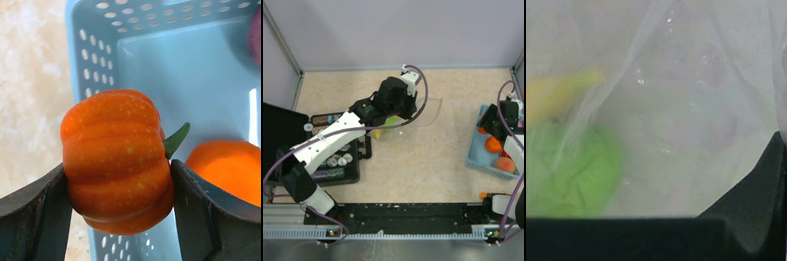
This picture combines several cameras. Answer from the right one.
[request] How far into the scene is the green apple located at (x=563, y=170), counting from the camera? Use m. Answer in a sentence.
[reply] The green apple located at (x=563, y=170) lies at roughly 0.391 m from the camera.
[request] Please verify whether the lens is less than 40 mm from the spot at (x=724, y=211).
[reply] no
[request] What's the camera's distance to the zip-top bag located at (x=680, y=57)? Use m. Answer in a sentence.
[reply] The zip-top bag located at (x=680, y=57) sits 0.390 m from the camera.
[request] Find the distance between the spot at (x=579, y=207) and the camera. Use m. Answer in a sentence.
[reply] Relative to the camera, the spot at (x=579, y=207) sits at a depth of 0.385 m.
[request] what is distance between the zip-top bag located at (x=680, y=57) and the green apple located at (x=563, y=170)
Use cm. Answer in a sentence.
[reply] The distance of the zip-top bag located at (x=680, y=57) from the green apple located at (x=563, y=170) is about 12.0 cm.
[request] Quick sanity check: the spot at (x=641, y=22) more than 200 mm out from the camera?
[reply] yes
